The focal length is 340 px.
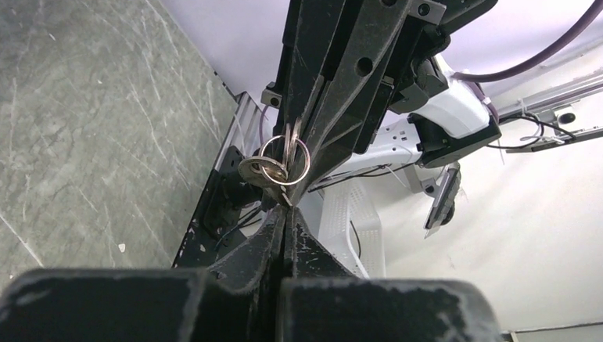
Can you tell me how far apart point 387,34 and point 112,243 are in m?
0.369

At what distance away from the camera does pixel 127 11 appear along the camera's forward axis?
1.746 ft

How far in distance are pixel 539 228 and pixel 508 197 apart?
0.270m

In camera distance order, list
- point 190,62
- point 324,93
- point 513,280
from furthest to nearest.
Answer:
point 513,280
point 190,62
point 324,93

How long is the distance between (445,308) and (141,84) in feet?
1.824

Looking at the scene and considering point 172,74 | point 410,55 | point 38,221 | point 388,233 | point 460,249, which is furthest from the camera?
point 460,249

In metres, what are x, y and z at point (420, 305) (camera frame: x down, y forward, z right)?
(0.013, 0.032, 0.011)

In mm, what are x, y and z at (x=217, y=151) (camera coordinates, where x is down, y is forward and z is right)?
(-36, 620, -155)

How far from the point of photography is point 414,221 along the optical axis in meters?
1.352

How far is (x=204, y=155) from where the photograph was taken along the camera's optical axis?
22.90 inches

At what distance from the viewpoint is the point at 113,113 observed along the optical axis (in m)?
0.444

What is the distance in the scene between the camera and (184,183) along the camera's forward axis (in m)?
0.516

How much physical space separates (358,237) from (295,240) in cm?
103.8

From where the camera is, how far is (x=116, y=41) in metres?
0.488

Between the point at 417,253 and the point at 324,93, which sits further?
the point at 417,253

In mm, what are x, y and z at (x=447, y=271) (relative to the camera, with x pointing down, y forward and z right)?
(494, 1655, 722)

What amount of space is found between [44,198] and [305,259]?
357mm

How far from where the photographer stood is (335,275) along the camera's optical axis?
7.5cm

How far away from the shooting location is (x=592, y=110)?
731 millimetres

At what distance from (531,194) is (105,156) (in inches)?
53.56

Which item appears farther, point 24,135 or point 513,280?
point 513,280

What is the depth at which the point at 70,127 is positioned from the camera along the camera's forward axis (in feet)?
1.255

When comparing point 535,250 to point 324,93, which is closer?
point 324,93
